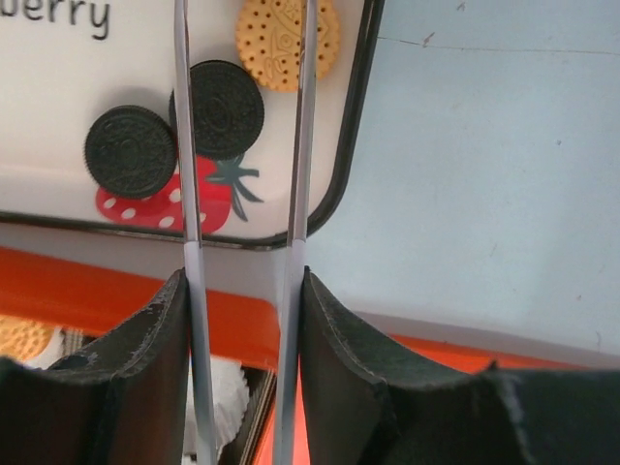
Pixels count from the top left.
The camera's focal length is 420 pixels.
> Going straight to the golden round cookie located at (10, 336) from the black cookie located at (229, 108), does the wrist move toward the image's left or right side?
Left.
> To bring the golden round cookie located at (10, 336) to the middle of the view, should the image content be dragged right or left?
Right.
